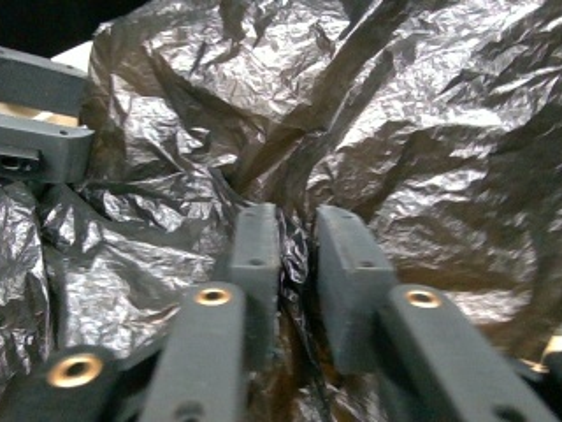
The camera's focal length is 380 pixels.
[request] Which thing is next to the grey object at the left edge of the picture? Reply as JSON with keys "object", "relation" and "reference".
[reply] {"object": "shiny dark plastic sheet", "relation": "next to", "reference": "grey object at the left edge"}
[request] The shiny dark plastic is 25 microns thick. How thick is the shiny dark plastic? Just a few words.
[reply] 25 microns
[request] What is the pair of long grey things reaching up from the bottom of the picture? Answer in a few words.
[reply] Gripper fingers
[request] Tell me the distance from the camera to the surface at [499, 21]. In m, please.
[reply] approximately 0.12 m
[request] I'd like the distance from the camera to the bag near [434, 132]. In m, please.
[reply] approximately 0.11 m
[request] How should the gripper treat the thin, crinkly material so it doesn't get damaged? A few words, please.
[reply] Pinch gently, avoid tearing it
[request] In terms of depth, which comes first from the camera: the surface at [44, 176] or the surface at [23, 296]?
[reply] the surface at [23, 296]
